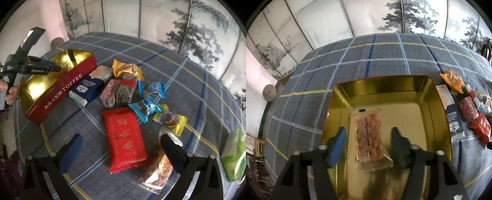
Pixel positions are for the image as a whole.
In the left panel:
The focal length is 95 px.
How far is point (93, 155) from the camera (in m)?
0.146
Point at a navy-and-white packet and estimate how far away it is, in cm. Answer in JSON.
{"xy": [86, 89], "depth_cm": 20.4}
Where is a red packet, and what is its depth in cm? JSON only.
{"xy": [126, 138], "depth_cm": 14.7}
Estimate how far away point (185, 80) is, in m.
0.242
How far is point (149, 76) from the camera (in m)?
0.247
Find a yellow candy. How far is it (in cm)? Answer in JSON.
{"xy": [172, 120], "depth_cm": 15.3}
